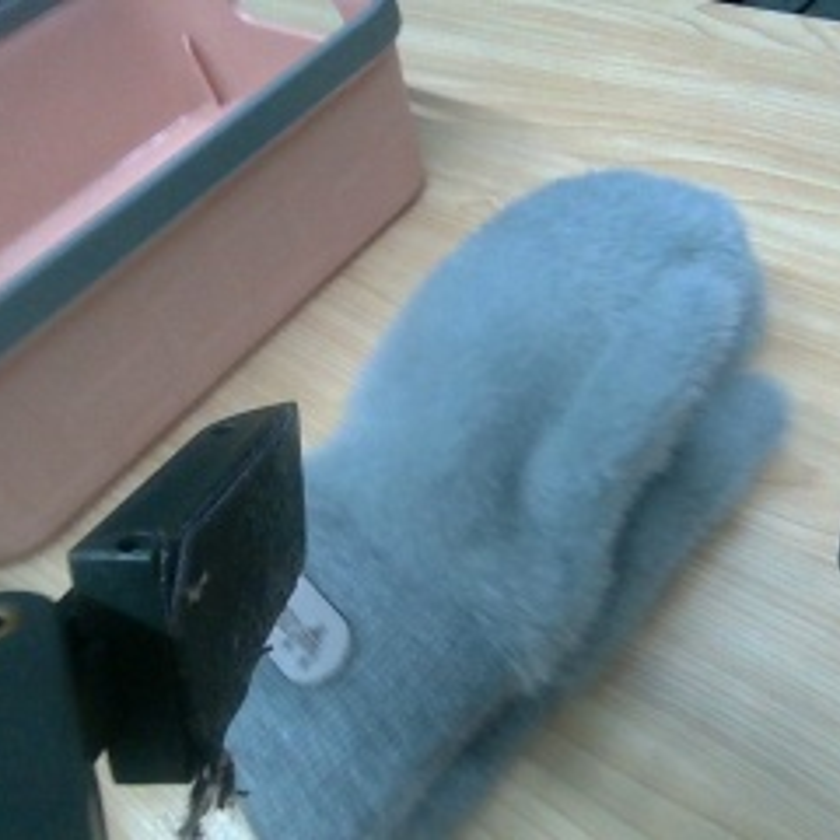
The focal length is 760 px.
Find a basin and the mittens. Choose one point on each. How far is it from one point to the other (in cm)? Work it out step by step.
Basin: pixel (57, 264), depth ≈ 22.1 cm
Mittens: pixel (547, 474), depth ≈ 18.8 cm
Gap in the image plane ≈ 15.3 cm
Depth gap = 22.1 − 18.8 = 3.3 cm
Straight-line distance = √(gap in the image plane² + depth gap²) = √(15.3² + 3.3²) = 15.7 cm
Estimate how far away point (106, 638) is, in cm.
6.6
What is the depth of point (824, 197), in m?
0.309
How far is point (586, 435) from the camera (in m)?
0.191
